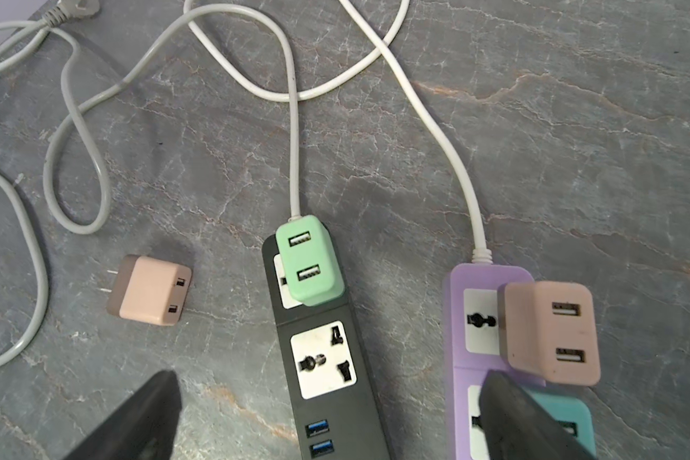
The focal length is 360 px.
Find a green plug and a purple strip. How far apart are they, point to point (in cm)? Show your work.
Green plug: pixel (310, 261), depth ≈ 19.0 cm
Purple strip: pixel (473, 322), depth ≈ 21.0 cm
Difference in the image plane ≈ 10.2 cm
Depth difference = 21.0 − 19.0 = 2.0 cm
Total distance = √(difference in the image plane² + depth difference²) = √(10.2² + 2.0²) = 10.4 cm
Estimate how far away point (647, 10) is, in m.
0.295
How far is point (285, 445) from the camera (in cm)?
23.1
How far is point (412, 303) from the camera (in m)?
0.247
